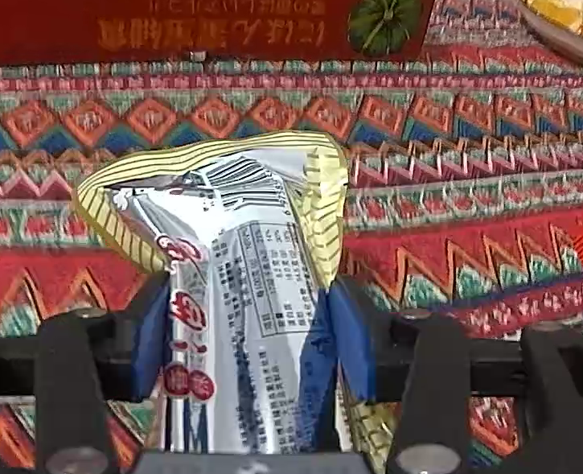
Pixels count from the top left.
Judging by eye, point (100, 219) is 0.165 meters from the camera.
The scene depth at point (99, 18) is 0.340 meters.
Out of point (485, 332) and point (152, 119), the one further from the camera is point (152, 119).
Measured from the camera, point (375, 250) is 0.274 meters away.
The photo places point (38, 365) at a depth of 0.083 meters.
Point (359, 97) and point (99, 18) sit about 0.174 meters from each other.
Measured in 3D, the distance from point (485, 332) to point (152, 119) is 0.210 meters.
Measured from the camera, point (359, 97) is 0.380 meters away.
